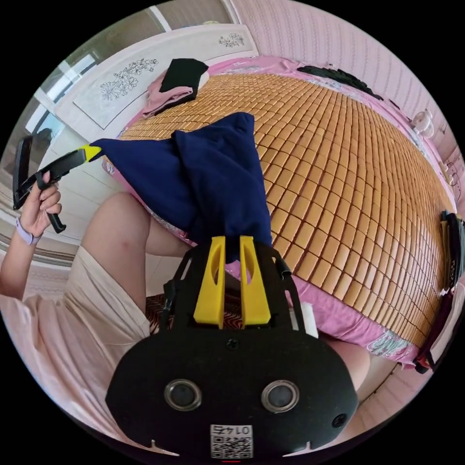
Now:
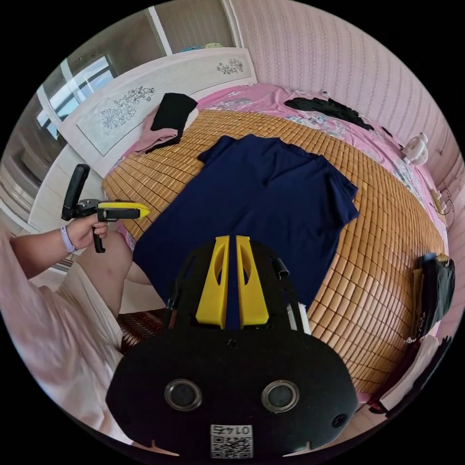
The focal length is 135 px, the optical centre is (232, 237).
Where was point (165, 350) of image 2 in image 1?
on the gripper
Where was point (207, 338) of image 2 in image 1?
on the gripper
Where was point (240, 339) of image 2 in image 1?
on the gripper
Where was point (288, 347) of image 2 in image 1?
on the gripper
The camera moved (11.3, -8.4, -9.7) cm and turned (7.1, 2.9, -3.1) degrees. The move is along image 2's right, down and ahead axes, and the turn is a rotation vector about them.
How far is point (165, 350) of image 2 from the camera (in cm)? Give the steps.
Same point in image 1: it moves with the camera, so can't triangulate
Depth ≈ 3.9 cm
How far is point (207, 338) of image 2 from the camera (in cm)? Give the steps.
Same point in image 1: it moves with the camera, so can't triangulate
Depth ≈ 4.6 cm
